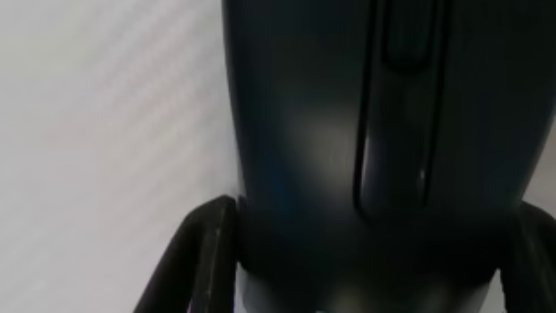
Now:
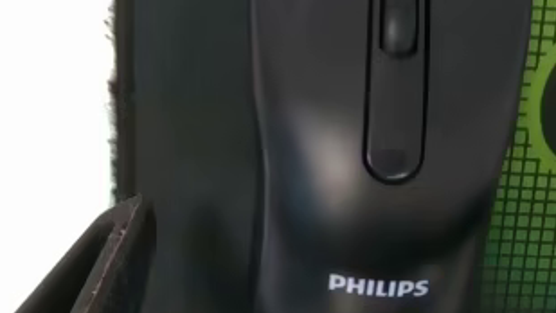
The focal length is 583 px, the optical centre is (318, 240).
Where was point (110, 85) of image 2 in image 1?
out of view
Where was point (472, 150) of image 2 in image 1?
moved
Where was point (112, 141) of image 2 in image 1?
out of view
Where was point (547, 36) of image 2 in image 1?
out of view
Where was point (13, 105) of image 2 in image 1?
out of view
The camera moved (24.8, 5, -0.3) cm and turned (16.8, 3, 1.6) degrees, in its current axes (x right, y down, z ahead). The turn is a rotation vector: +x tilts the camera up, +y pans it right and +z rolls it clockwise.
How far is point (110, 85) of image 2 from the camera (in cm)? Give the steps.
Match in image 1: out of view, so can't triangulate
Estimated depth ≈ 14.0 cm
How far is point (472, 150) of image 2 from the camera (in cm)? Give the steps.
Match in image 1: it moved, so can't triangulate
Estimated depth ≈ 11.1 cm
